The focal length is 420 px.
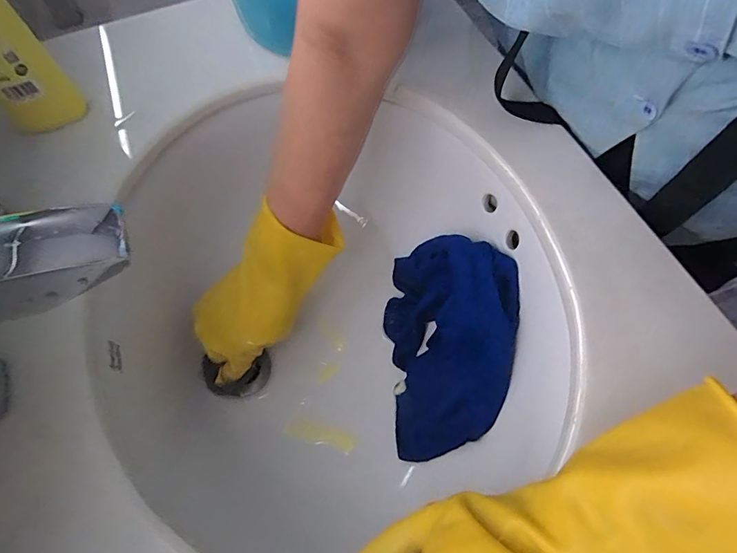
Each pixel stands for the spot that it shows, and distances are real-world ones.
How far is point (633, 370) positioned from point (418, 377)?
19.4 centimetres

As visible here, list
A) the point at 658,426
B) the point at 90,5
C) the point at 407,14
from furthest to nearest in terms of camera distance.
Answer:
the point at 90,5 > the point at 407,14 > the point at 658,426

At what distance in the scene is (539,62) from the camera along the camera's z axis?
383 millimetres

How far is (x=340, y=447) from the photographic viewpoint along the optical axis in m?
0.433

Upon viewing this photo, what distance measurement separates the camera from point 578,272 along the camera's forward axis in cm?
33.8

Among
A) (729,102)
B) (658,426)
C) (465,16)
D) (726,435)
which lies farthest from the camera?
(465,16)

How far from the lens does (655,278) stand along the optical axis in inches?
13.08

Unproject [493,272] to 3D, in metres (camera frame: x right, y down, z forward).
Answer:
(0.112, -0.003, 0.377)

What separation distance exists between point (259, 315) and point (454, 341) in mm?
191

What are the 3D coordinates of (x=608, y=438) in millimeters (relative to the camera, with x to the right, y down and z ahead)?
(127, 86, 223)

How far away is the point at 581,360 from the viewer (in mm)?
308

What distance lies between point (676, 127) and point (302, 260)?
1.046 feet

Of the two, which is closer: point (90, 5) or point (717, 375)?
point (717, 375)

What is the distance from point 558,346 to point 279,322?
0.258m

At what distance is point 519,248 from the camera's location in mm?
393

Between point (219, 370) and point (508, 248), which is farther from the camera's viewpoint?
point (219, 370)

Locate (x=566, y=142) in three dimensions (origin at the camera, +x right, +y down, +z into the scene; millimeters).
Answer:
(187, -127, 397)

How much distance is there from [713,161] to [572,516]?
0.267m

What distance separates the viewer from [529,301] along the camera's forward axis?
38.0 cm

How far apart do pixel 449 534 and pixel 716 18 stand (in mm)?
278

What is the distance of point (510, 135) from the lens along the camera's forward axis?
0.415 metres

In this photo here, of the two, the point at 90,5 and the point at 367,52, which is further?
the point at 90,5

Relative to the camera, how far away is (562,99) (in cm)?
37.3
